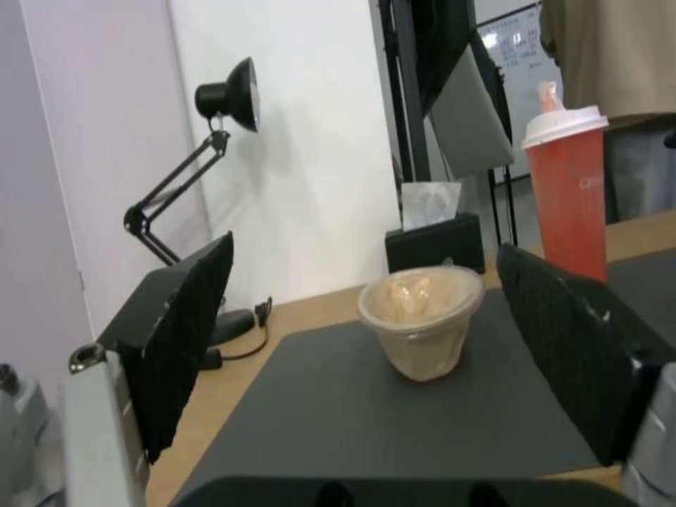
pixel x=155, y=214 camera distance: 78.2 cm
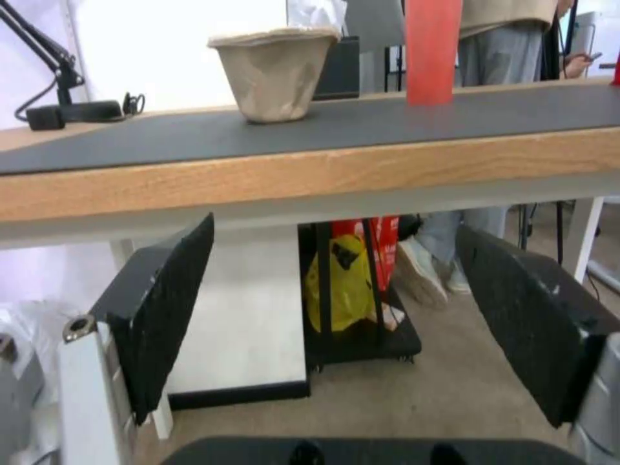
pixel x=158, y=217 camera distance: 22.8 cm
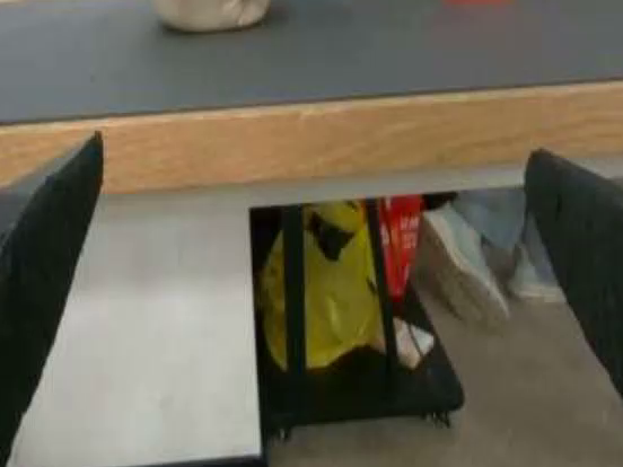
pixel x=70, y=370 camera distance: 101.9 cm
